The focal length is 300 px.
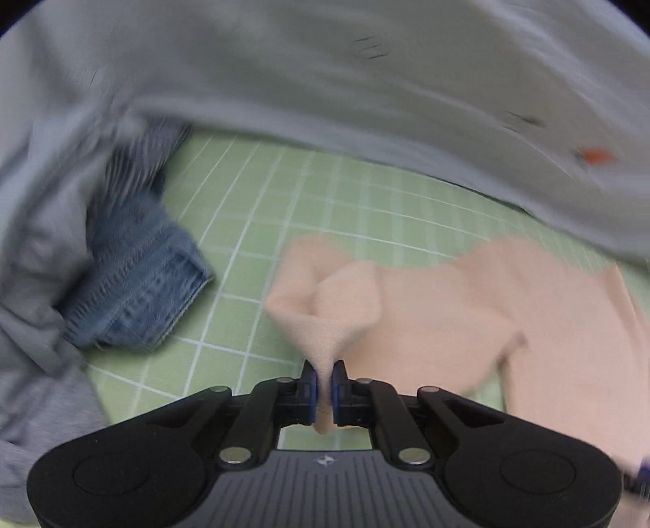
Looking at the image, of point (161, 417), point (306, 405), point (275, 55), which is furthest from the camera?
point (275, 55)

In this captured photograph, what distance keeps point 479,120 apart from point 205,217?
1.140 feet

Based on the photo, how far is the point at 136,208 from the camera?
23.6cm

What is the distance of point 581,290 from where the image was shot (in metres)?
0.290

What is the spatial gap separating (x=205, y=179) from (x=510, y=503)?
0.382m

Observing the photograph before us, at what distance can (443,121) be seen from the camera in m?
0.317

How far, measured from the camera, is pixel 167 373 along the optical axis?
0.658 ft

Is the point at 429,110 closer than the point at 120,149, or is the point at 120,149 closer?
the point at 120,149

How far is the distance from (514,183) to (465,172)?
7.8cm

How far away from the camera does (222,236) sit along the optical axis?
28.0 cm

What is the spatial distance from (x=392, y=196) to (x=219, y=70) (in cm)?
29.4

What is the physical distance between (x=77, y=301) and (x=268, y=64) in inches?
13.54

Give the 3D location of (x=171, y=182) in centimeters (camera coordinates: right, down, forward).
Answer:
(-18.9, -13.5, 32.2)

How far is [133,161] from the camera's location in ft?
0.808

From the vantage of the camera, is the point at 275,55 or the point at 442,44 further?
the point at 275,55

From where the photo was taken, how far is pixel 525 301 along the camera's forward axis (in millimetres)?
267

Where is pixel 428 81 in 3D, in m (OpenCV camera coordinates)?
(0.124, -0.247, 0.276)

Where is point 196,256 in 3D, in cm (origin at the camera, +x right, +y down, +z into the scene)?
(-10.8, -2.9, 23.8)

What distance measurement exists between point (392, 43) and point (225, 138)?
0.266m

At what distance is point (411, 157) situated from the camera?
1.227ft

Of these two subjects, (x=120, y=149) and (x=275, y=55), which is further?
(x=275, y=55)

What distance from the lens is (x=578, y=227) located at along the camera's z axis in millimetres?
356

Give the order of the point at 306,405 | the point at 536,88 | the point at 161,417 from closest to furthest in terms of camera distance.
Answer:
the point at 161,417 < the point at 306,405 < the point at 536,88
